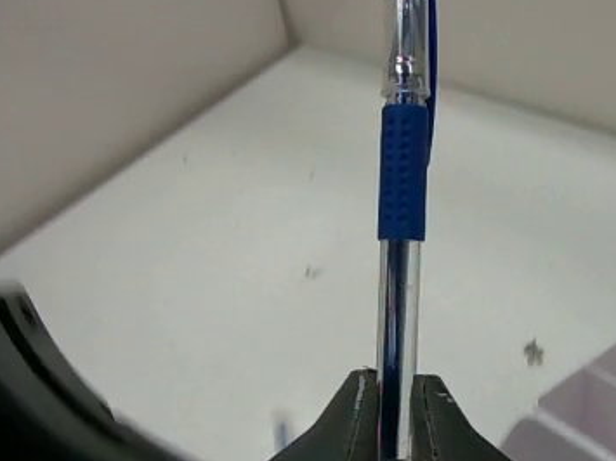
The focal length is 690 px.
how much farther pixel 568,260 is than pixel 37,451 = 379 millimetres.
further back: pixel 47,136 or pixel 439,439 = Pixel 47,136.
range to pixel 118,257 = 651 millimetres.
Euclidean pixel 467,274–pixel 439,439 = 453 millimetres.
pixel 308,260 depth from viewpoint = 592 millimetres.
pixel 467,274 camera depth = 538 millimetres.
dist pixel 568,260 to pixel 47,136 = 510 millimetres.
